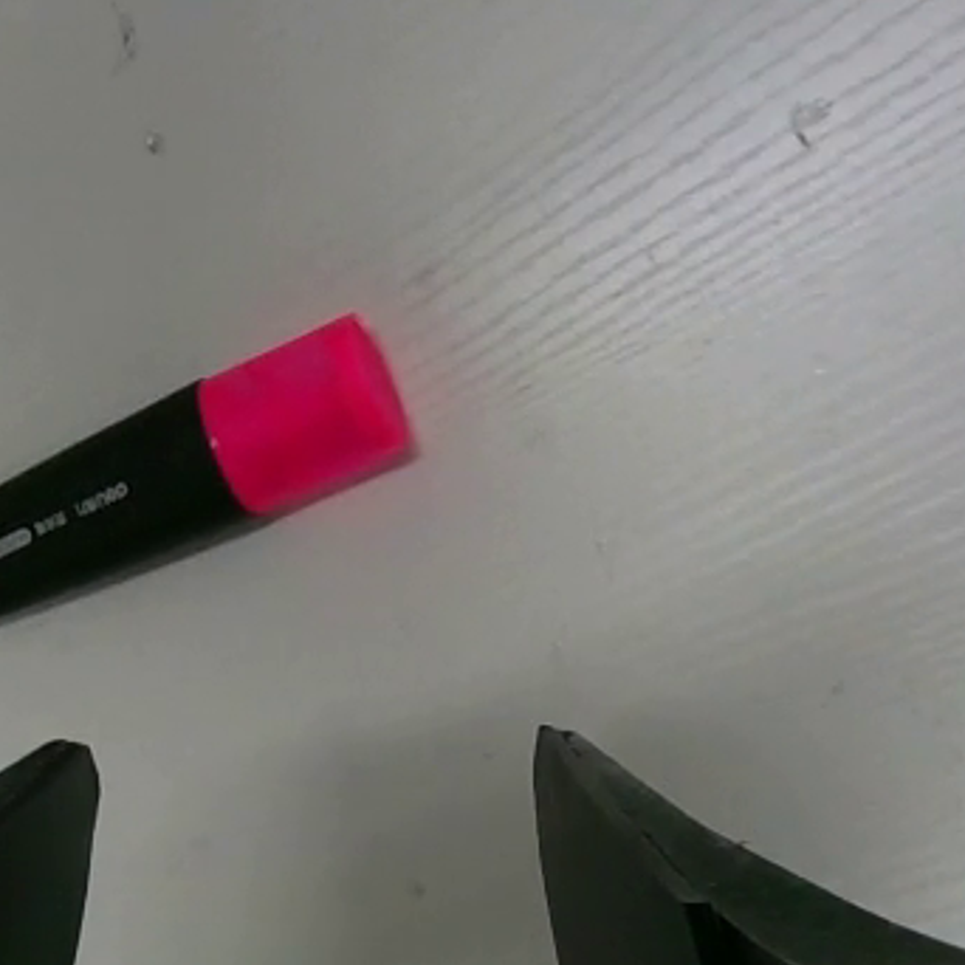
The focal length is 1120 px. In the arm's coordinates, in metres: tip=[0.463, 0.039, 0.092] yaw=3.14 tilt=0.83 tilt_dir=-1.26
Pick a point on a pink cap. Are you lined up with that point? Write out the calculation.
Pink cap: pixel (306, 421)
Where the gripper would land, going straight down: (442, 679)
Error right in the image ≈ -0.020 m
Error up in the image ≈ 0.048 m
Image right, in the arm's axes = (cos(yaw), sin(yaw)) = (cos(3.14), sin(3.14)) = (-1.000, 0.002)
Image up, in the arm's axes = (-sin(yaw), cos(yaw)) = (-0.002, -1.000)
Move = error right × image right + error up × image up = -0.020 × (-1.000, 0.002) + 0.048 × (-0.002, -1.000) = (0.020, -0.048) m
Target = tip + move = (0.463, 0.039) + (0.020, -0.048) = (0.483, -0.009) m
Length of the move = √(0.020² + (-0.048)²) = 0.052 m
Lined up (within 0.02 m)? 0.052 ≥ 0.02, so no
